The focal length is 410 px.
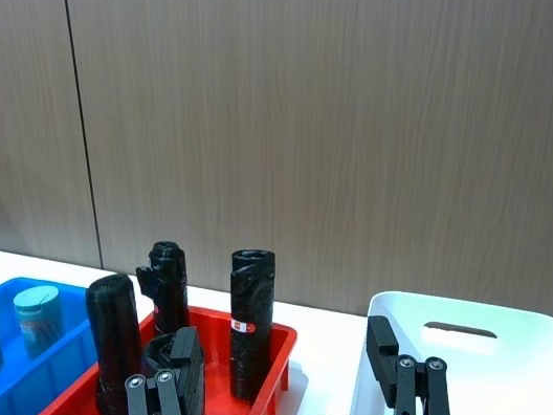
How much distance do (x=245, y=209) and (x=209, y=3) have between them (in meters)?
0.289

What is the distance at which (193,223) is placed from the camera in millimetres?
658

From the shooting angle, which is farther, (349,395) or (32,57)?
(32,57)

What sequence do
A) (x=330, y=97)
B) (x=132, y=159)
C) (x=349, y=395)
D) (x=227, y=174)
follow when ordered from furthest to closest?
(x=132, y=159)
(x=227, y=174)
(x=330, y=97)
(x=349, y=395)

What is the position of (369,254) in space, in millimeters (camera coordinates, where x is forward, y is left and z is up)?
(589, -132, -66)

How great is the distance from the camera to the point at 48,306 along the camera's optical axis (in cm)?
48.6

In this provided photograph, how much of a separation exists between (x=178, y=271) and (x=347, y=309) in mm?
292

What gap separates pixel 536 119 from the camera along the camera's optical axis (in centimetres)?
47.7

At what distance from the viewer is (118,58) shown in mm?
609

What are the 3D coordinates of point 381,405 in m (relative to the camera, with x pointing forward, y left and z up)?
(0.450, -0.115, -0.216)

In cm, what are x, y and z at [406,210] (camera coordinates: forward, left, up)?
(55.4, -17.5, -0.3)

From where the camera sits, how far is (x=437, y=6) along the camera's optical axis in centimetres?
47.1

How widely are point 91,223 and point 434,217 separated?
22.05 inches

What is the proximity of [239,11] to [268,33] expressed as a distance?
0.049m

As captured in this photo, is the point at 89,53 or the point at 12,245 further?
the point at 12,245

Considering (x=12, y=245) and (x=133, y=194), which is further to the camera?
(x=12, y=245)

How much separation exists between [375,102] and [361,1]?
0.120 metres

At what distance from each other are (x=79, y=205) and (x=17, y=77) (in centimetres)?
23.1

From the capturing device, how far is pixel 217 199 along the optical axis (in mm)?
633

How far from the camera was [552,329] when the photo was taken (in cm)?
41.3

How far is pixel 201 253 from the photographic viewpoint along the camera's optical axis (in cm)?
67.1

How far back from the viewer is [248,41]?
0.546m

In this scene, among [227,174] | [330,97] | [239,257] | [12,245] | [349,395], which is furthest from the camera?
[12,245]
